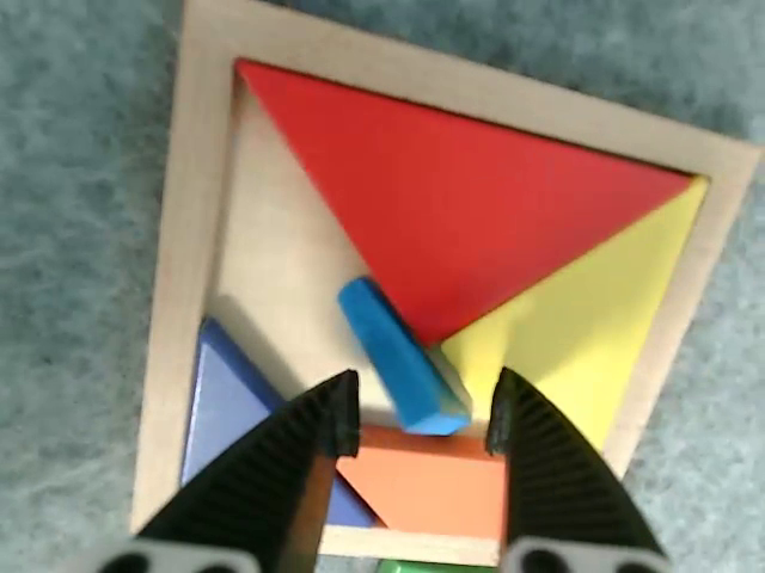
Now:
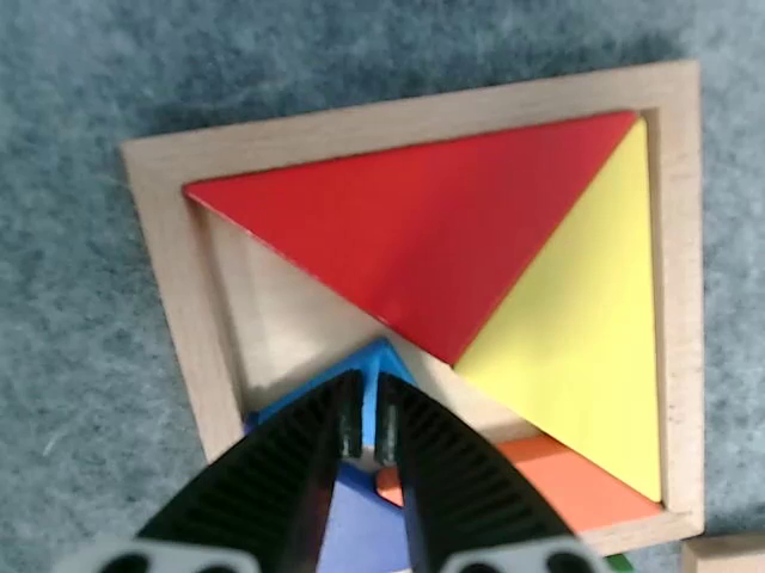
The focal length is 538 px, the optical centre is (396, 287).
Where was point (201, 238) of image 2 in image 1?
[232, 121]
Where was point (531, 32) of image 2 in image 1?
[628, 55]
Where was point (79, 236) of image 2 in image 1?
[97, 64]
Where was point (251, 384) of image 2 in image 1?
[220, 291]
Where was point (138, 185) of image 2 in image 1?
[188, 37]
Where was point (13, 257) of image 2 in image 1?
[13, 54]
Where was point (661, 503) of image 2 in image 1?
hidden
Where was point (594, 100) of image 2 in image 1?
[662, 147]
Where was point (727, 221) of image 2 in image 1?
[714, 304]
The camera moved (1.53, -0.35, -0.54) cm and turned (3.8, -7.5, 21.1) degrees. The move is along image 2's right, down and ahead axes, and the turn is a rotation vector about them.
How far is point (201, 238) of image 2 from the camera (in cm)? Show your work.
Same point in image 1: (232, 121)
Lens distortion: small
Without the rotation = (232, 121) rotated by (-3.8, 7.5, -21.1) degrees = (267, 218)
Disparity in x = 267 - 201 = 66 px
Pixels from centre = 267 - 396 = -129 px
Depth = (focal length · move right - pixels from centre · move ahead) / disparity = (538 · 1.53 - (-129) · (-0.54)) / 66 = (823.14 - 69.66) / 66 = 753.48 / 66 = 11.4 cm
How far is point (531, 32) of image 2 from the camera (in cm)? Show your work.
Same point in image 1: (628, 55)
Lens distortion: small
Without the rotation = (628, 55) rotated by (-3.8, 7.5, -21.1) degrees = (608, 2)
Disparity in x = 608 - 531 = 77 px
Pixels from centre = 608 - 396 = 212 px
Depth = (focal length · move right - pixels from centre · move ahead) / disparity = (538 · 1.53 - 212 · (-0.54)) / 77 = (823.14 - (-114.48)) / 77 = 937.62 / 77 = 12.2 cm
